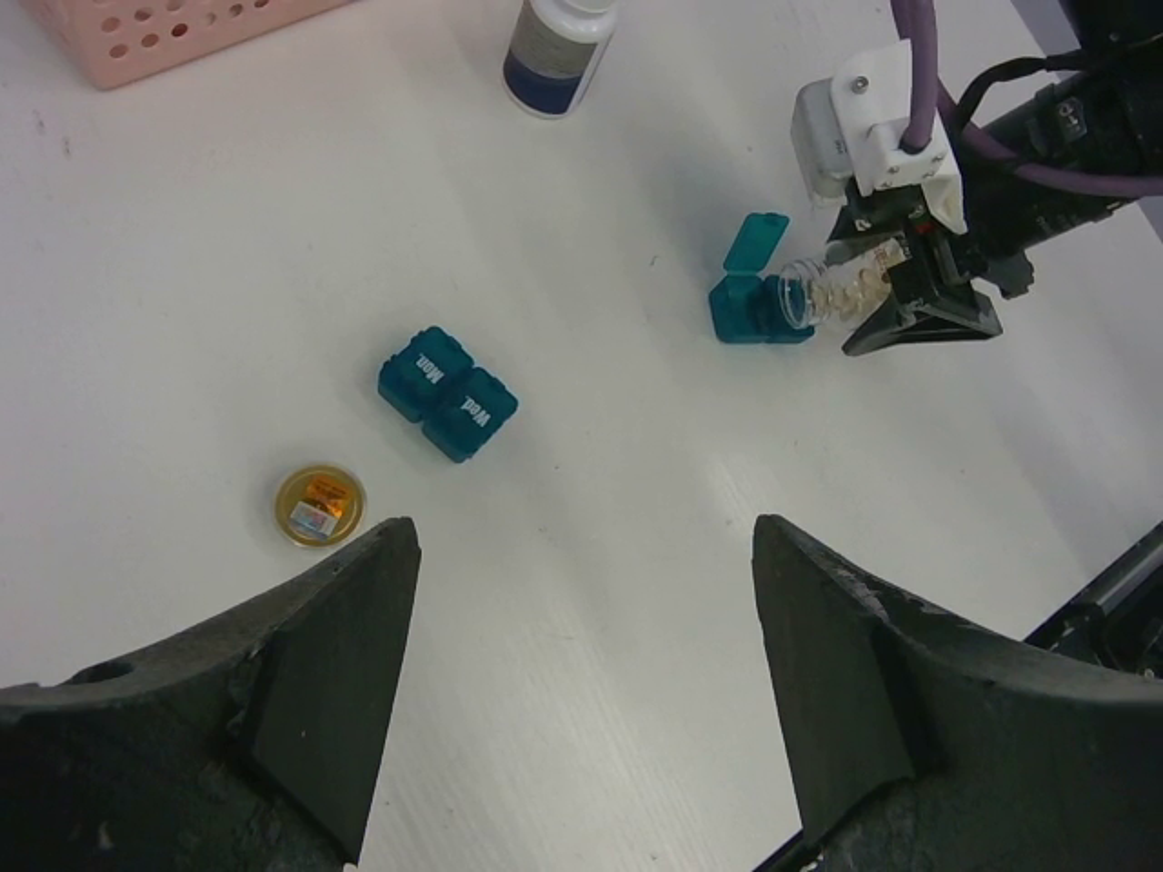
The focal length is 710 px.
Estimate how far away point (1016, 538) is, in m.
0.458
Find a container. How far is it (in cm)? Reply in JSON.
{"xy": [122, 40], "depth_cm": 31.8}
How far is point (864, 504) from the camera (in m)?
0.423
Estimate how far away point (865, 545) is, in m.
0.414
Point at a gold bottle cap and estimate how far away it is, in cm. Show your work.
Position in the image: (320, 500)
Opposite edges: (275, 506), (364, 506)
Apparent size = 364 - 275 = 89 px
Real size ~ 3.6 cm
Depth = focal length * real size / apparent size = 710 * 3.6 / 89 = 28.7 cm
